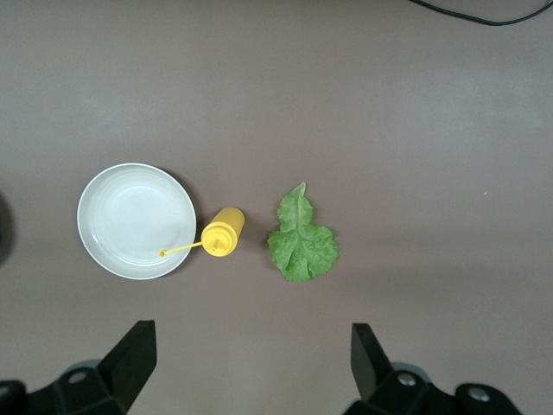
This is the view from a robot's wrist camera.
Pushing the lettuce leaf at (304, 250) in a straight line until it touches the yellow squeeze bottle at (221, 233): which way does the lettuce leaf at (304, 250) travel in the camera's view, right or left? Left
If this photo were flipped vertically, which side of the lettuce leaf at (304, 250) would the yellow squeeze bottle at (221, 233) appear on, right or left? Left
